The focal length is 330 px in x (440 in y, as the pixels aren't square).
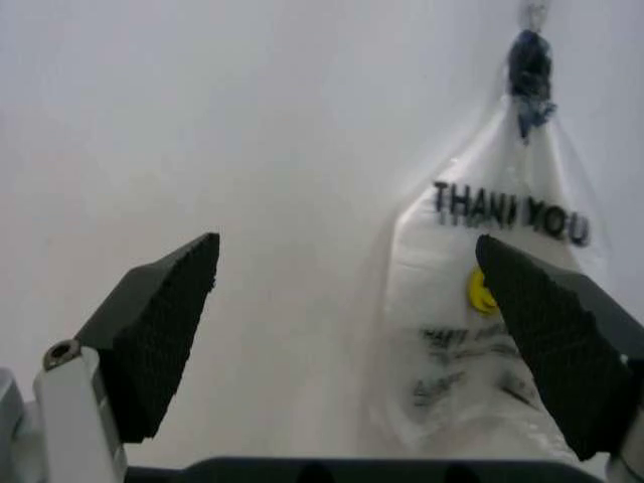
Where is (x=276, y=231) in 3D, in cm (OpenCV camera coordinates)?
(-6.1, -1.3, 44.9)

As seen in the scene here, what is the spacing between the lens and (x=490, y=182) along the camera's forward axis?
0.429 meters

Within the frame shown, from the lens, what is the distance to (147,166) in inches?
16.33

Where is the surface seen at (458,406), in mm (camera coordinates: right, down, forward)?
(213, 188, 502)

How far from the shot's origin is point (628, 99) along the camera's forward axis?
45.9cm

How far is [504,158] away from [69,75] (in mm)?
549

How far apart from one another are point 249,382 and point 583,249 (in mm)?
486

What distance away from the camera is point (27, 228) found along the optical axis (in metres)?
0.417

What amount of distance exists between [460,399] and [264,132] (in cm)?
41.8

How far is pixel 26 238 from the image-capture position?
0.419 m

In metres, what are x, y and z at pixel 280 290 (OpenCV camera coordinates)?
(-0.058, 0.050, 0.467)

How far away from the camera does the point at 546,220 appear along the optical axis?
1.448ft

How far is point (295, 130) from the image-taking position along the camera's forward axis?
0.423 metres

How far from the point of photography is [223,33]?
391 mm

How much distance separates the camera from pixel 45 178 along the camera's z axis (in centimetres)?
40.6

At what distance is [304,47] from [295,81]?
3.2cm

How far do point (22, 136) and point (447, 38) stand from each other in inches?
21.23

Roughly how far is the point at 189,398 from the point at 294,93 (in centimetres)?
36.9
